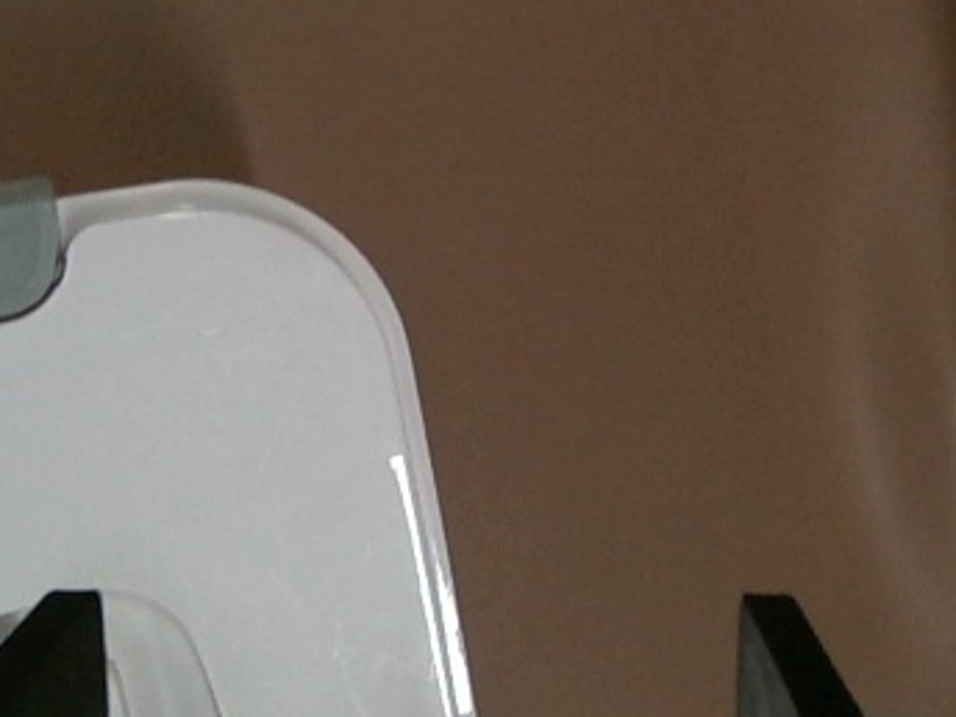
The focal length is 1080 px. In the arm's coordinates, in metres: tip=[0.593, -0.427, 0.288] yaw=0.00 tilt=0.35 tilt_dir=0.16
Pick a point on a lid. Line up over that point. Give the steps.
Lid: at (187, 440)
Spot straight below the gripper: (281, 458)
Offset right in the image ≈ -0.025 m
Offset up in the image ≈ 0.007 m
Image right, in the arm's axes = (cos(yaw), sin(yaw)) = (cos(0.00), sin(0.00)) = (1.000, 0.000)
Image up, in the arm's axes = (-sin(yaw), cos(yaw)) = (0.000, 1.000)
Move = offset right × image right + offset up × image up = -0.025 × (1.000, 0.000) + 0.007 × (0.000, 1.000) = (-0.025, 0.007) m
Target = tip + move = (0.593, -0.427) + (-0.025, 0.007) = (0.568, -0.420) m
Distance to move = √((-0.025)² + 0.007²) = 0.026 m
Already lined up (within 0.02 m)? 0.026 ≥ 0.02, so no
